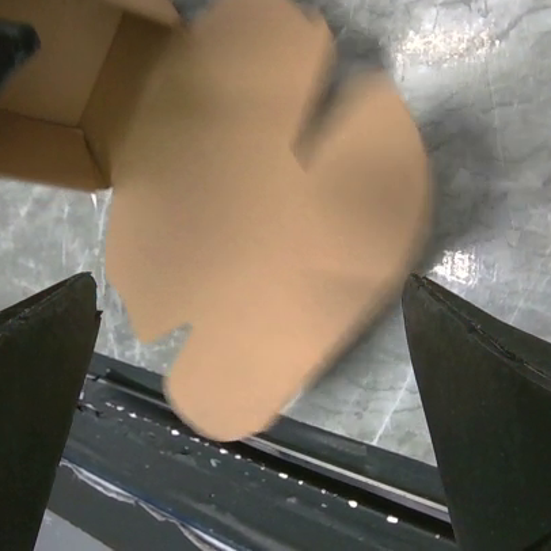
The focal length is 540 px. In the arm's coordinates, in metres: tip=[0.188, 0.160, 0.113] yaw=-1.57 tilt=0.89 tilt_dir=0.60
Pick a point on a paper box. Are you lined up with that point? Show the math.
Paper box: pixel (265, 232)
Going straight down, the gripper lands at: (389, 233)
Gap right in the image ≈ -0.069 m
Gap up in the image ≈ -0.009 m
Image right, in the arm's axes = (cos(yaw), sin(yaw)) = (cos(-1.57), sin(-1.57)) = (0.001, -1.000)
Image up, in the arm's axes = (-sin(yaw), cos(yaw)) = (1.000, 0.001)
Move = gap right · image right + gap up · image up = -0.069 · (0.001, -1.000) + (-0.009) · (1.000, 0.001) = (-0.009, 0.069) m
Target = tip + move = (0.188, 0.160) + (-0.009, 0.069) = (0.179, 0.229) m
Length of the move = √((-0.009)² + 0.069²) = 0.070 m
Lined up (within 0.02 m)? 0.070 ≥ 0.02, so no
